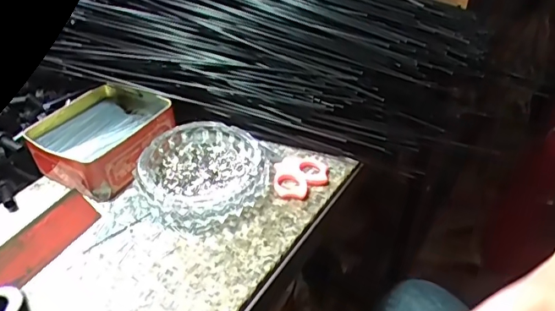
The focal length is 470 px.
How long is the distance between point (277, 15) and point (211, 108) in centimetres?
12.6

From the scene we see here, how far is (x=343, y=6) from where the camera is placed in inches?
20.07

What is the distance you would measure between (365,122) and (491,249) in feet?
3.148

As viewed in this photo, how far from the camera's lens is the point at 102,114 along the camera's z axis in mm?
516

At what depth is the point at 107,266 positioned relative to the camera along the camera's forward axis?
390mm

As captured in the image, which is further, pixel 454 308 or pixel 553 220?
pixel 553 220

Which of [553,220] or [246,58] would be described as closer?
[246,58]

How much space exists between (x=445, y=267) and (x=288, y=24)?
1.030 metres

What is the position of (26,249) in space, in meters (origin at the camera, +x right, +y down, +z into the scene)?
(-0.206, 0.078, 0.387)

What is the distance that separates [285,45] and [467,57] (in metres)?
0.198

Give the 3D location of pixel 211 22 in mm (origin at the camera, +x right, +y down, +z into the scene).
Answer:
(-73, -148, 522)

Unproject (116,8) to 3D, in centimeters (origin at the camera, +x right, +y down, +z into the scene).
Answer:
(-17.8, -16.2, 51.8)

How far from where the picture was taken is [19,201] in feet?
1.493

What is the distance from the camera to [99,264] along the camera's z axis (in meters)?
0.392

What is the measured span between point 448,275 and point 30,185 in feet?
3.819

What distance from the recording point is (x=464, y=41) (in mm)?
502

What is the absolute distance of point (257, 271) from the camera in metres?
0.385

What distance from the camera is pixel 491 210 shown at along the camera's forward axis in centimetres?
118.5

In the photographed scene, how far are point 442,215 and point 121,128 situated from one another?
3.165 ft

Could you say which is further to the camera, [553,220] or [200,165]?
[553,220]

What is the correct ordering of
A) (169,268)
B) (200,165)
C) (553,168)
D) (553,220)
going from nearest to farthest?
(169,268), (200,165), (553,168), (553,220)

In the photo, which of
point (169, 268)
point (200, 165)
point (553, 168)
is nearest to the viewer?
point (169, 268)

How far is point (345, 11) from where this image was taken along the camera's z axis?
509mm
